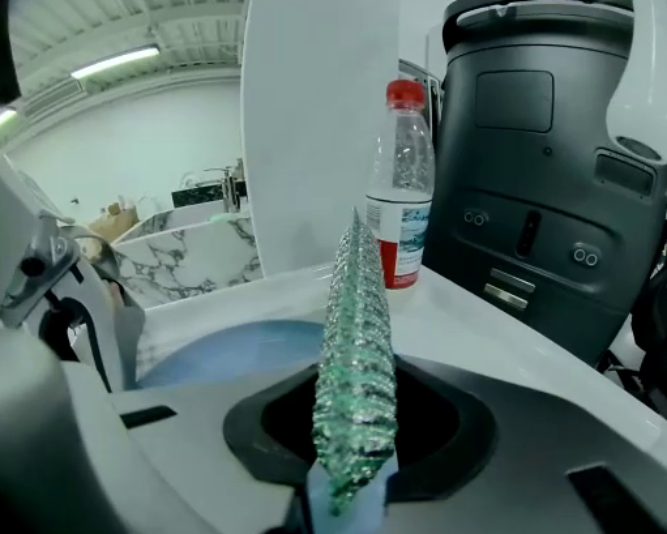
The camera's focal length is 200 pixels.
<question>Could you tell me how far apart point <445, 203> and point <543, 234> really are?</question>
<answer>23 cm.</answer>
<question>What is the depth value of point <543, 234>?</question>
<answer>24 cm.</answer>
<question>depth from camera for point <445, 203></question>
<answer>41 cm.</answer>
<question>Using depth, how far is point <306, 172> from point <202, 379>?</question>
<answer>27 cm.</answer>
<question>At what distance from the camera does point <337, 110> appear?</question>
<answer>24 cm.</answer>
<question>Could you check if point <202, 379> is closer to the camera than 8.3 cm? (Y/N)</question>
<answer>N.</answer>
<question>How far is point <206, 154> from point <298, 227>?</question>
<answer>354 cm.</answer>
